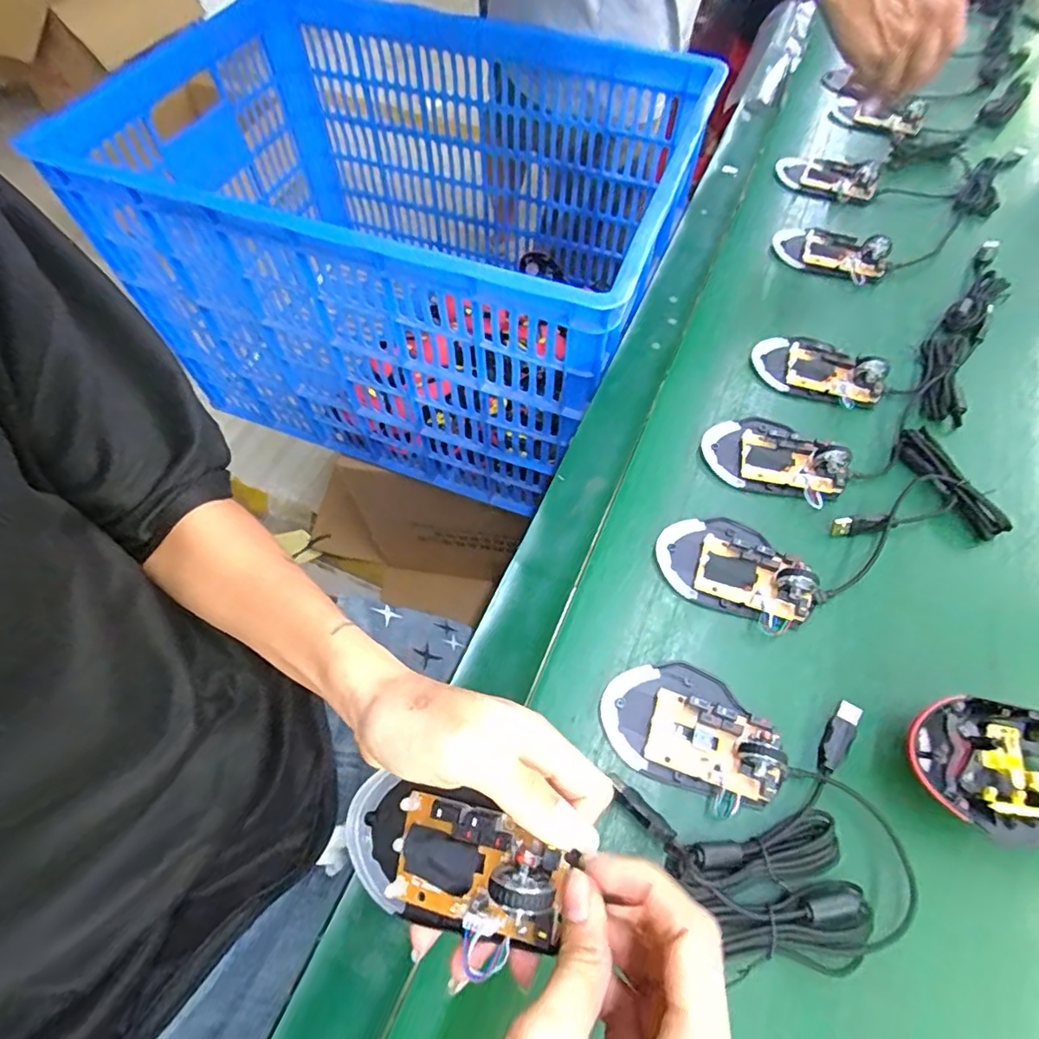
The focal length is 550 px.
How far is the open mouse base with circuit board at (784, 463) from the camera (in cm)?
44.1
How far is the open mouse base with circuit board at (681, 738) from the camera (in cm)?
34.1
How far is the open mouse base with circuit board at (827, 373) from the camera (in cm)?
48.5
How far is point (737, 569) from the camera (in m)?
0.380
